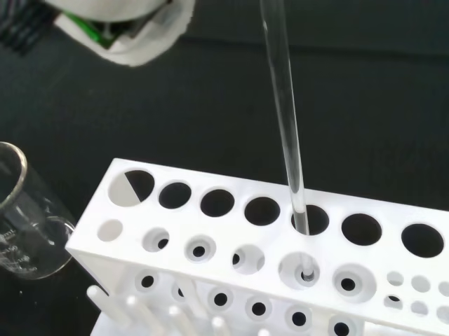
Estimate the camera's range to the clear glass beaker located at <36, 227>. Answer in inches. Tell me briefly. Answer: About 12.3 inches from the camera.
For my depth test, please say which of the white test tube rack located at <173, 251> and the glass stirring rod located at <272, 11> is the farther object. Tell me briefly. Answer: That would be the white test tube rack.
